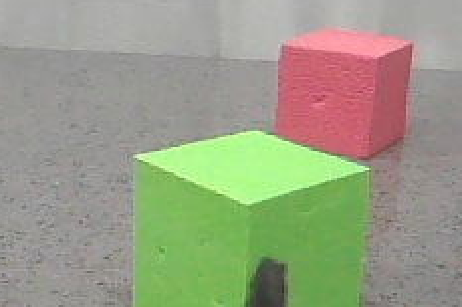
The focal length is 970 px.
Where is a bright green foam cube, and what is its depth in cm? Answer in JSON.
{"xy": [231, 201], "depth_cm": 30.8}
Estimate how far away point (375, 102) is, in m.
0.54
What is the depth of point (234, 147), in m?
0.36
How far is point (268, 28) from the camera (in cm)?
79.0
